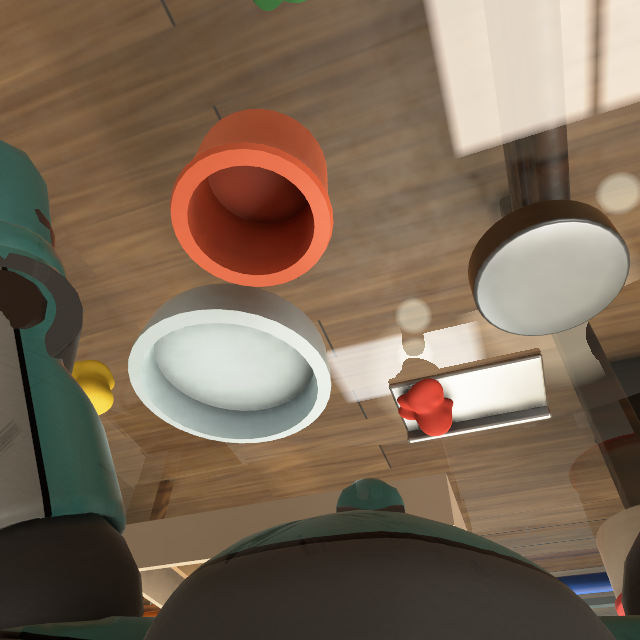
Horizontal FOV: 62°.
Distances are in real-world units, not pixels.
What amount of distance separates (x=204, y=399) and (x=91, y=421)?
264 mm

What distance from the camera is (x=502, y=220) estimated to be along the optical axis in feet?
0.799

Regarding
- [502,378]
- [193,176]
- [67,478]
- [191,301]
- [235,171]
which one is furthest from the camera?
[502,378]

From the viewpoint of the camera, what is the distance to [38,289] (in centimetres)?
7.6

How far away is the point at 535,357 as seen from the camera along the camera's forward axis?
0.994ft

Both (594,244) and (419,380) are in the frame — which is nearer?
(594,244)

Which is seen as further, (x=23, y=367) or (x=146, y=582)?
(x=146, y=582)

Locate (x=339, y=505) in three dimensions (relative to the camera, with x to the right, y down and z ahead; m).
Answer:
(0.006, 0.060, 0.173)

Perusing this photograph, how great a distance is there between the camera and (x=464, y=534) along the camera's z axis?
0.037 meters

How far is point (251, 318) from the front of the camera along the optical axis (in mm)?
257

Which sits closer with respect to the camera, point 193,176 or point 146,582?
point 193,176

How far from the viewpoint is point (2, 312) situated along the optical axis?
2.80 inches

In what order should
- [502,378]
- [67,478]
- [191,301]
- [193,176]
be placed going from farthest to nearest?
[502,378]
[191,301]
[193,176]
[67,478]

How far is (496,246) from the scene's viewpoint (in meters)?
0.238

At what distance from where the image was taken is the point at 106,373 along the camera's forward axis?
0.319 metres

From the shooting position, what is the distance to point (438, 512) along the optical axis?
1.221 feet

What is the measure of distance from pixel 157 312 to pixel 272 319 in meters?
0.064

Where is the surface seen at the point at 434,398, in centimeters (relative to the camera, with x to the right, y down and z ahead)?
(6.7, 4.6, 31.3)

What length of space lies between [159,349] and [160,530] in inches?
8.59

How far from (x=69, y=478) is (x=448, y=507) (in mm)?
351

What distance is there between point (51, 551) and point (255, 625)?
37 millimetres

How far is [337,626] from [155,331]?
0.251 metres

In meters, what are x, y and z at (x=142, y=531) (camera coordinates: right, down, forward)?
(-0.150, 0.178, 0.449)
